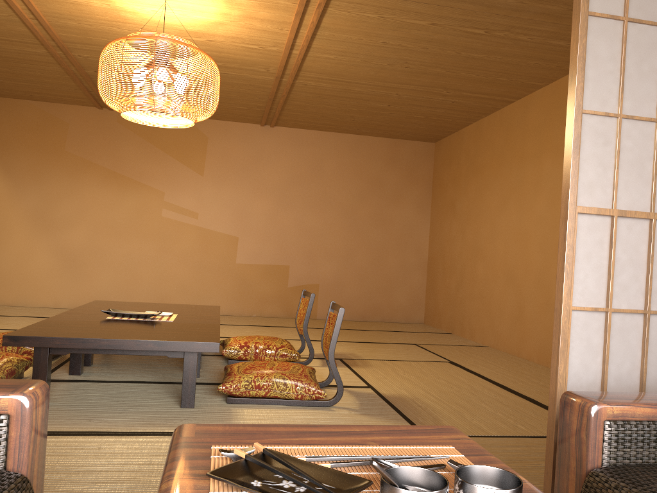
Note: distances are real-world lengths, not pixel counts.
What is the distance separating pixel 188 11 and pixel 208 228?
140 inches

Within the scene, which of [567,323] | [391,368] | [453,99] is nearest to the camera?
[567,323]

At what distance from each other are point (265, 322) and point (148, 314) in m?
3.32

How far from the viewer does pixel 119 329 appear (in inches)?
120

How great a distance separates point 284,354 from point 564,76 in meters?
3.34

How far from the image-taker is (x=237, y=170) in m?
7.36

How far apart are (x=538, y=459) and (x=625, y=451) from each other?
4.28ft

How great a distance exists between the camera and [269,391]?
3047 millimetres

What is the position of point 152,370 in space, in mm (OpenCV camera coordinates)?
(-1164, 741, 3759)

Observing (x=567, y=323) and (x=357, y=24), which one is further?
(x=357, y=24)

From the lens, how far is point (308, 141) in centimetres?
753

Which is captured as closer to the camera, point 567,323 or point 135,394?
point 567,323

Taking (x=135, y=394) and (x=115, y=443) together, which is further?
(x=135, y=394)

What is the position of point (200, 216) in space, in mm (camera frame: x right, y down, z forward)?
(-1637, -527, 7276)

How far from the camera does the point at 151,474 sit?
2.03 metres

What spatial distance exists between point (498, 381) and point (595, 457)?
297 centimetres

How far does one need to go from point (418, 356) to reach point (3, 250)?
5.15 meters

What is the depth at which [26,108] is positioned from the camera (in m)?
6.88

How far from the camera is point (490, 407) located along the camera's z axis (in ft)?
10.9

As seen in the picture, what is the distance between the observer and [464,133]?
6.88 m

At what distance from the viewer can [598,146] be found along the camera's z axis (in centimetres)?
288

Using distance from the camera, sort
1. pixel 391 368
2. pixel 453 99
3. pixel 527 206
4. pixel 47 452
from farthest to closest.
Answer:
pixel 453 99 > pixel 527 206 > pixel 391 368 > pixel 47 452

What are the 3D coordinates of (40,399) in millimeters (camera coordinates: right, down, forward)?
(-546, 268, 1077)
